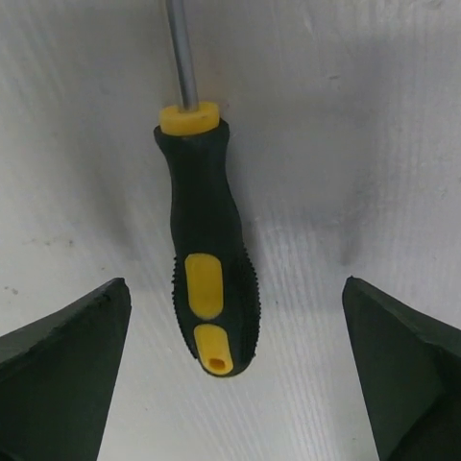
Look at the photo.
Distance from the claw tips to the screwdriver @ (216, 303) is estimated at 0.011 metres.
